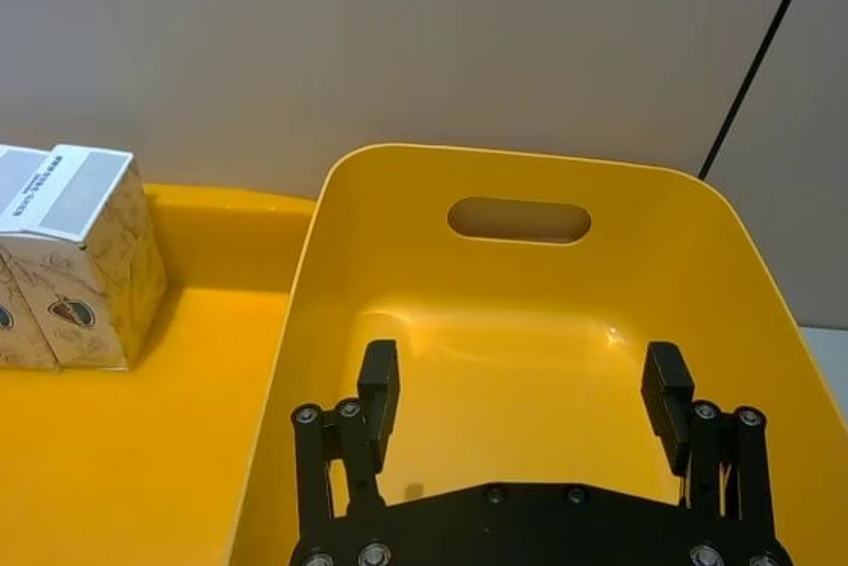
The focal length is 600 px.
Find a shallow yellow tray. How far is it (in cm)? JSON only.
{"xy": [123, 465], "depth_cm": 28.2}
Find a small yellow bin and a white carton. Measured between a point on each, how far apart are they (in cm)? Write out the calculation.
Small yellow bin: pixel (522, 332), depth ~ 37.3 cm
White carton: pixel (82, 256), depth ~ 25.1 cm
Offset in the image plane ~ 20.1 cm
Depth offset = 37.3 - 25.1 = 12.2 cm
Straight-line distance = sqrt(offset in the image plane**2 + depth offset**2) = sqrt(20.1**2 + 12.2**2) = 23.5 cm
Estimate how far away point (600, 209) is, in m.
0.332
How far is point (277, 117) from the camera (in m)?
0.297
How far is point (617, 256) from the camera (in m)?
0.356
